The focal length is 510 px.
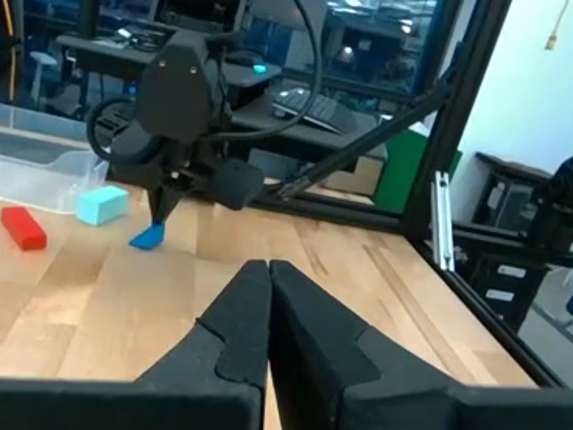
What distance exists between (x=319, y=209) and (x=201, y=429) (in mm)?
762

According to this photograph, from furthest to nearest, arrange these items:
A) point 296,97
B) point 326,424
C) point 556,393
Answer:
point 296,97
point 326,424
point 556,393

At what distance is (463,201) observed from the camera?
3420mm

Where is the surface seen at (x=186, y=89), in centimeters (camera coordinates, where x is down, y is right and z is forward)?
(-9.7, -7.9, 38.1)

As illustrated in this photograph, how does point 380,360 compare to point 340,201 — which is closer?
point 380,360

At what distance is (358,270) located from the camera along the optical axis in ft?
2.16

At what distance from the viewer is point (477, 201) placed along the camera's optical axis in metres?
3.43

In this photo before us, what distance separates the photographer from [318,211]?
2.603 feet

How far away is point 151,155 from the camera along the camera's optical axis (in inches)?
17.53

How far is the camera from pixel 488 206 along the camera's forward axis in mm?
3431

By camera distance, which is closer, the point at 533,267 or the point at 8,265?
the point at 8,265

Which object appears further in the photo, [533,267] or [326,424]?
[533,267]

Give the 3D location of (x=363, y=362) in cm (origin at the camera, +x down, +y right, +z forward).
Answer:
(1.8, 0.9, 6.5)

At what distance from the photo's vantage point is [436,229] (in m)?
0.78

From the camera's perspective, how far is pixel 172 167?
1.458ft

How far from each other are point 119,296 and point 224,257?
0.530 ft

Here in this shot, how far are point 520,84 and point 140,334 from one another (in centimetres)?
320.3

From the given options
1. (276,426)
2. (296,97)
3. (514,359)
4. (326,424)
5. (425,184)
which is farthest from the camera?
(296,97)

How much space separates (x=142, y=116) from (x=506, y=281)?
69.8 cm

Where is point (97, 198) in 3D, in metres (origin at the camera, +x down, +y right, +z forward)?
(-0.019, -0.224, 0.573)

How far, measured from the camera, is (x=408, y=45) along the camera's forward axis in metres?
3.55

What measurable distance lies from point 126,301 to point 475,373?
333mm

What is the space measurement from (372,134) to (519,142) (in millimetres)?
2813
